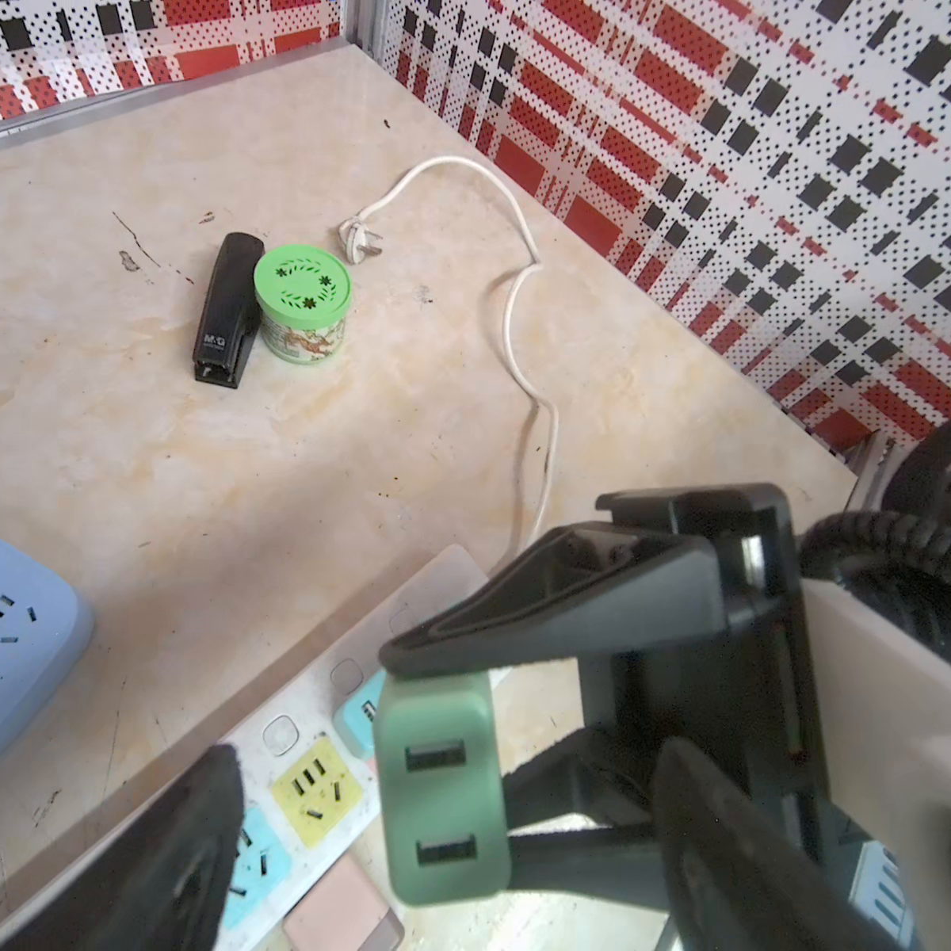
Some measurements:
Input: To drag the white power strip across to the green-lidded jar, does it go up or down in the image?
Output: up
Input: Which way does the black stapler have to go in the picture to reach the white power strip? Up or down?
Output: down
